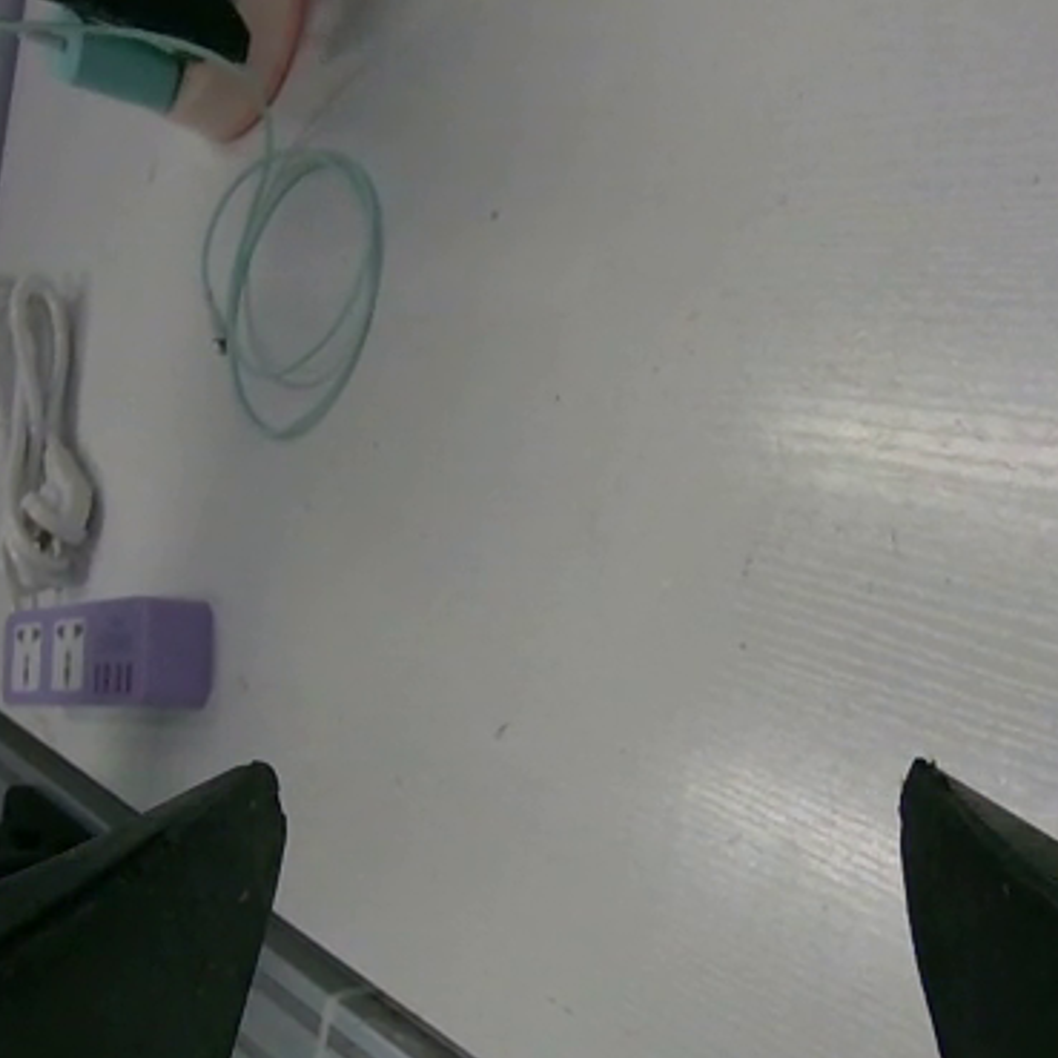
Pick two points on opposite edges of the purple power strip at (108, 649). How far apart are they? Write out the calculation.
Actual size ≈ 4.8 cm
Opposite edges: (108, 600), (108, 706)
Apparent size = 706 - 600 = 106 px
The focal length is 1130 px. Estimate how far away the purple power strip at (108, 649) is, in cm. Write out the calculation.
Depth = focal length * actual size / apparent size = 1130 * 4.8 / 106 = 51.2 cm
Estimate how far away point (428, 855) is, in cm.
39.8
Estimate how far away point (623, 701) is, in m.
0.34
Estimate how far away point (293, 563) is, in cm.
46.5
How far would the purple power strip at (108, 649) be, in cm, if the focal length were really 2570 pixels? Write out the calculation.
Depth = focal length * actual size / apparent size = 2570 * 4.8 / 106 = 116.4 cm
